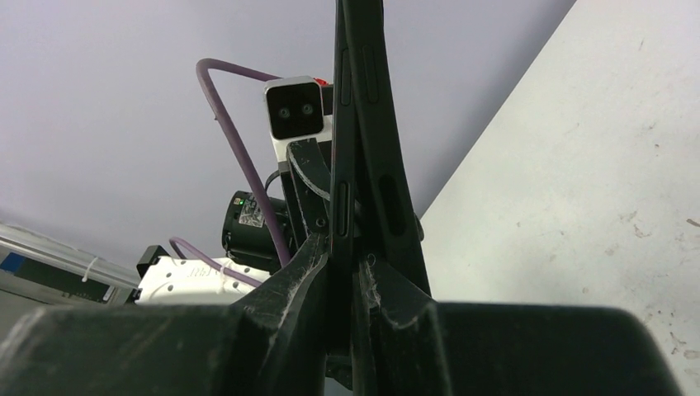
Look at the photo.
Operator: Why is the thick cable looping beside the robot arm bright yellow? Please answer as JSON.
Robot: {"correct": false, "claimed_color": "bright yellow", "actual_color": "dull purple"}
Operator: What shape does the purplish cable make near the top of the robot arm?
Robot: It bends into a rounded, hook-like curve.
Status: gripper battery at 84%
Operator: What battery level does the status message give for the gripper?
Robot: The gripper battery is at 84%.
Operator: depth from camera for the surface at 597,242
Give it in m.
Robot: 0.380
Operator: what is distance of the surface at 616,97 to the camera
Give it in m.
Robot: 0.441
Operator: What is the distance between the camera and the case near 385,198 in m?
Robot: 0.119
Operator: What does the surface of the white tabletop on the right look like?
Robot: It is scuffed, with scattered small dark specks and scratches.
